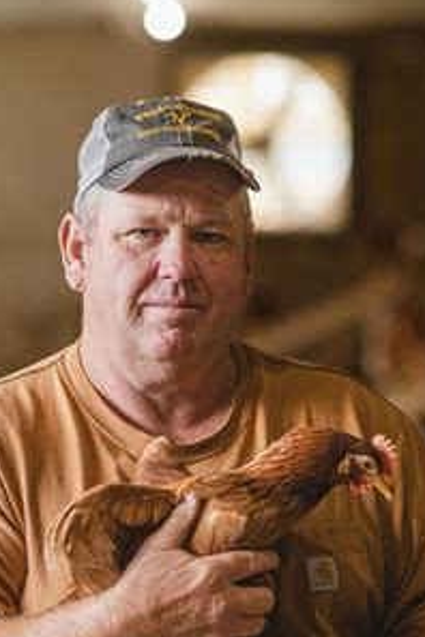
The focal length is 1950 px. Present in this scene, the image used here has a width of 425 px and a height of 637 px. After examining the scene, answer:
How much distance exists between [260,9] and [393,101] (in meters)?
1.24

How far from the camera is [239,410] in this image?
6.41ft

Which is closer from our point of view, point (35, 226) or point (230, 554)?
point (230, 554)

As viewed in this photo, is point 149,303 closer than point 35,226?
Yes

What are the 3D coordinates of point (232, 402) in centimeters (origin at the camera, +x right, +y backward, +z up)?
(2, -196, -8)

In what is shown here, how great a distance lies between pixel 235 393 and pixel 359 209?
1143 cm

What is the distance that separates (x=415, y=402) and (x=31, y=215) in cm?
465

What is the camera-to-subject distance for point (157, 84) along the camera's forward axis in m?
12.7

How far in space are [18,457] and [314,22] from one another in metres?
11.6

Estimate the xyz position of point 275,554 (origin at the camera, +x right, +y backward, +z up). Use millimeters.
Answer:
(59, -1808, -220)

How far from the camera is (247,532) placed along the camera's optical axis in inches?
69.6

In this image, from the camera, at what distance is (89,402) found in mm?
1925

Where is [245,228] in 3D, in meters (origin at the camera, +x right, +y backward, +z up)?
(0.03, -1.92, 0.09)

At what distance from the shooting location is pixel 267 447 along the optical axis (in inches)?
74.7

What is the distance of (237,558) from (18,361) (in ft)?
34.0

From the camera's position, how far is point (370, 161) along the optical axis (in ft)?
43.6

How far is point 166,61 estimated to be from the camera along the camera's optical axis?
13.1 meters

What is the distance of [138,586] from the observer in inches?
67.7

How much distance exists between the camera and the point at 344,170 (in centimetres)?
1327

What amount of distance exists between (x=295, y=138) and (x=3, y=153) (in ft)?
6.62
